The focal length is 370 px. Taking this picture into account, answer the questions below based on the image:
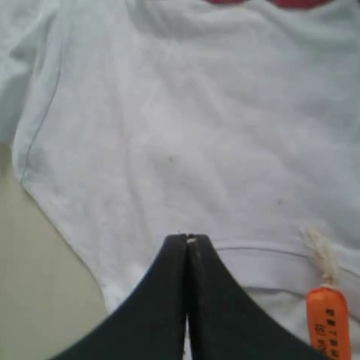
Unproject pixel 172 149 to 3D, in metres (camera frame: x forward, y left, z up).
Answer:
(0.200, 0.004, 0.017)

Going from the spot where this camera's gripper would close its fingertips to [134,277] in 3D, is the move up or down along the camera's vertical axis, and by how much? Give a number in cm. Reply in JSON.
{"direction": "down", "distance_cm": 3.3}

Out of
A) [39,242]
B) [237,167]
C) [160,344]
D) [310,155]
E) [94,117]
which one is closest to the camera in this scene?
[160,344]

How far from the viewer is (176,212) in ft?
0.671

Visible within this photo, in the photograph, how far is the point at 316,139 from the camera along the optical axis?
15.3cm

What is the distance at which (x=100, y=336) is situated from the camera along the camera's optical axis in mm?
66

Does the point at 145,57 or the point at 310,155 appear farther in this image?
the point at 145,57

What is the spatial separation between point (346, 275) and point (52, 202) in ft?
0.668

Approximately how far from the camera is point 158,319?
0.237 ft

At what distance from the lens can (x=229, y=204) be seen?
0.599ft

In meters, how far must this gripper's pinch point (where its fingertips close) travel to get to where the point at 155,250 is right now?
0.100

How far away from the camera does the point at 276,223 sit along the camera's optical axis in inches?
6.66

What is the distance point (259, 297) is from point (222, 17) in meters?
0.134

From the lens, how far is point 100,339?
6.5 cm

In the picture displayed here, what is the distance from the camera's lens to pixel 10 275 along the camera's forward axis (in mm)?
327

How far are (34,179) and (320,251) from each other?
215 mm

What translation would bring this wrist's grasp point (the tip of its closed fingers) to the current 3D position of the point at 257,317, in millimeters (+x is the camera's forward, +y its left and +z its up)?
(-47, -12, 0)

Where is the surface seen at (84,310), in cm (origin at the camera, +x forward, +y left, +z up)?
(26.8, 6.7, -9.2)

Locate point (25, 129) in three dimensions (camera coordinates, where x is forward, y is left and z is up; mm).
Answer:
(282, 117, 39)

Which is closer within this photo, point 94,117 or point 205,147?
point 205,147

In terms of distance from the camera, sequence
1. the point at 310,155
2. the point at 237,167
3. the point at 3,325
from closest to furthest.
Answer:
the point at 310,155
the point at 237,167
the point at 3,325

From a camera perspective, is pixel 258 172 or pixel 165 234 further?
pixel 165 234

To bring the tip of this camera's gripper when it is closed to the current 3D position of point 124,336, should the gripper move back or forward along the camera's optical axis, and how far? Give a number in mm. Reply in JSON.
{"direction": "back", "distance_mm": 55}

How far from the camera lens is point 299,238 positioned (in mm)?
163

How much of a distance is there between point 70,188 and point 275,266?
15.2cm

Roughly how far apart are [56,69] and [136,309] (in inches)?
8.48

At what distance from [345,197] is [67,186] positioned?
7.21 inches
